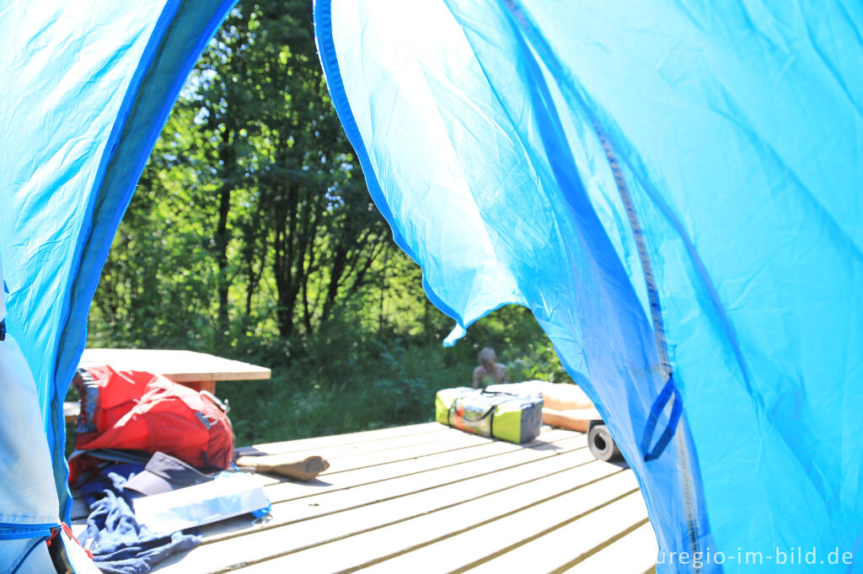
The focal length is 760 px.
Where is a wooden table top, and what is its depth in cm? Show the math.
Location: (174, 364)
Edges: (81, 356), (270, 373)
Span in pixels = √((270 - 81)² + (373 - 356)²) = 190 px
Real span ≈ 78.9 cm
Distance from the camera = focal length · real span / span in pixels = 760 · 78.9 / 190 = 315.6 cm
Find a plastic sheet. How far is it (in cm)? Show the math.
Location: (202, 503)
Edges: (136, 517), (262, 490)
Span in pixels = √((262 - 136)² + (517 - 490)²) = 129 px
Real span ≈ 38.0 cm
Distance from the camera = focal length · real span / span in pixels = 760 · 38.0 / 129 = 223.9 cm
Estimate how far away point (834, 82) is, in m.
1.329
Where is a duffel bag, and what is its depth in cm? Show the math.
Location: (490, 413)
Edges: (435, 404), (541, 421)
Span in pixels = √((541 - 435)² + (421 - 404)²) = 107 px
Real span ≈ 49.8 cm
Distance from the camera = focal length · real span / span in pixels = 760 · 49.8 / 107 = 353.7 cm
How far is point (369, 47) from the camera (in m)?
2.167
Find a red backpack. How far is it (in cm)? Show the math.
Location: (148, 419)
Edges: (81, 406), (233, 434)
Span in pixels = √((233 - 81)² + (434 - 406)²) = 155 px
Real span ≈ 51.6 cm
Distance from the camera = focal length · real span / span in pixels = 760 · 51.6 / 155 = 253.0 cm
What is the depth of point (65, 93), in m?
1.821
